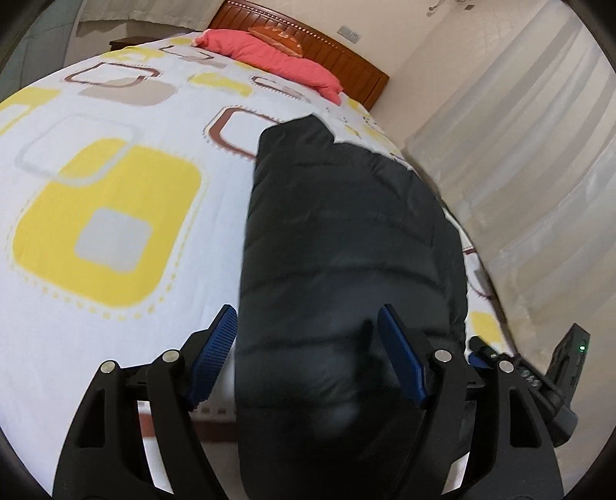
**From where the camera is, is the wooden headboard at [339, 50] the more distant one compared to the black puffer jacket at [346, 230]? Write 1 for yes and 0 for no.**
1

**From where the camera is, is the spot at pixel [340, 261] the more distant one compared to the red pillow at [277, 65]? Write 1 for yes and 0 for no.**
0

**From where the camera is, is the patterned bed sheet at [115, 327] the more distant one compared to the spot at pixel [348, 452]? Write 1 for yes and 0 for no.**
1

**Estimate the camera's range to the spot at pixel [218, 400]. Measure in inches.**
About 5.3 in.

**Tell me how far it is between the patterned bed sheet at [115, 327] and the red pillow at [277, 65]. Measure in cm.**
About 128.5 cm.

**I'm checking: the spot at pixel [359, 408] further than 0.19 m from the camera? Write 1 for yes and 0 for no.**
0

